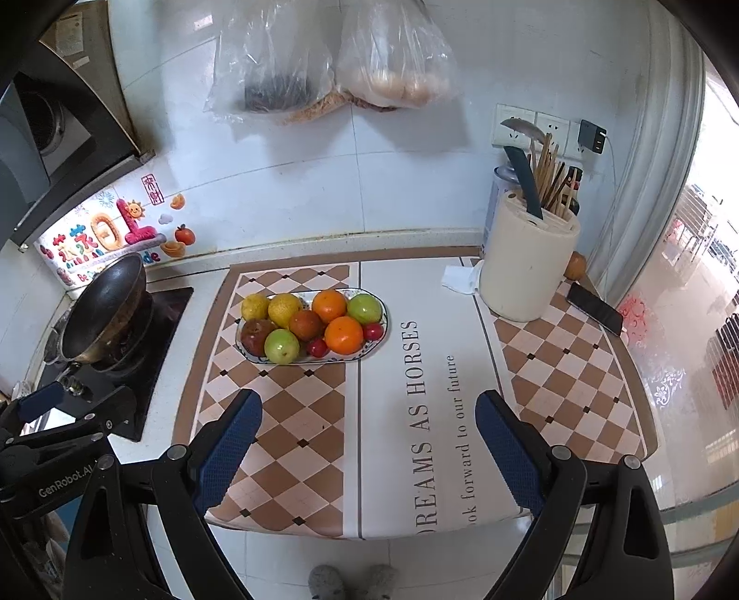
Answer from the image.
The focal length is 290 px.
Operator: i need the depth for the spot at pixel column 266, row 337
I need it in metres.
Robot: 0.447 metres.
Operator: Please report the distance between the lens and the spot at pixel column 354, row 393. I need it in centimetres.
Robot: 43.2 centimetres.
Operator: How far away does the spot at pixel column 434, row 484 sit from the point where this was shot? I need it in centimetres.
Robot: 33.0 centimetres.
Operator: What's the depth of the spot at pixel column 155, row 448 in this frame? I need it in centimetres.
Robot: 36.8 centimetres.
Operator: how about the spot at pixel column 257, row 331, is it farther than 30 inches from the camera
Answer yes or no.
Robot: No.
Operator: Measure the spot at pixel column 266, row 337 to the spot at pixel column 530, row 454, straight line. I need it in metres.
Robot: 0.435 metres.
